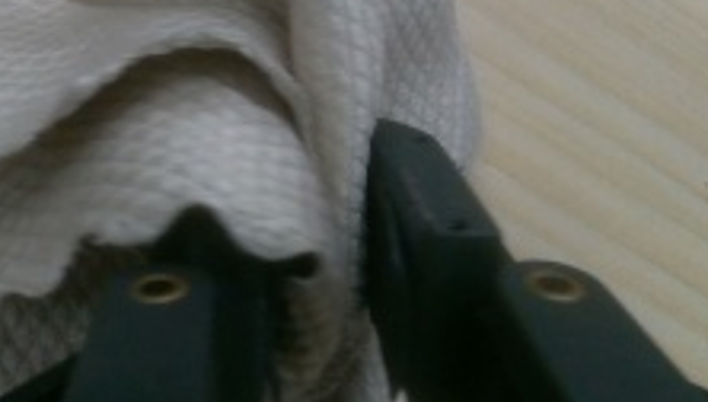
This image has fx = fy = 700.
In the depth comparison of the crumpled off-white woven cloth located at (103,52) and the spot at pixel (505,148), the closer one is the crumpled off-white woven cloth located at (103,52).
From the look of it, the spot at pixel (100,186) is 7.8 cm from the camera.
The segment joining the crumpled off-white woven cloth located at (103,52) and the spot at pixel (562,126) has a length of 10.1 cm.
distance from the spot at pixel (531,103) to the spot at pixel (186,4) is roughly 8.4 cm
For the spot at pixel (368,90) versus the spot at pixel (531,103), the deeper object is the spot at pixel (531,103).
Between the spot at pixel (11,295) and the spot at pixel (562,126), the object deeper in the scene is the spot at pixel (562,126).
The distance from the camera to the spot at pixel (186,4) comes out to 8.7 cm.
